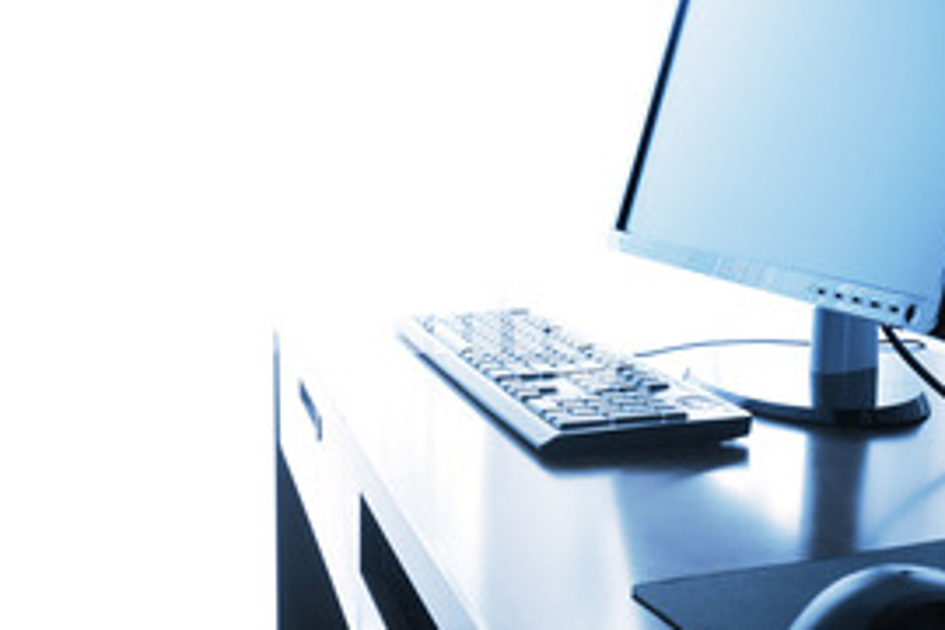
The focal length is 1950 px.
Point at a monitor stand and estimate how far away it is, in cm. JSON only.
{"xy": [813, 376], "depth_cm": 148.8}
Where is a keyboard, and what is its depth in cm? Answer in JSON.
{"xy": [568, 386], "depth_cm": 141.8}
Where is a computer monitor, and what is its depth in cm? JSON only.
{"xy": [862, 106], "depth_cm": 138.0}
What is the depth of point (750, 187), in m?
1.495
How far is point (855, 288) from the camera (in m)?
1.331
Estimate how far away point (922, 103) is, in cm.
131.3
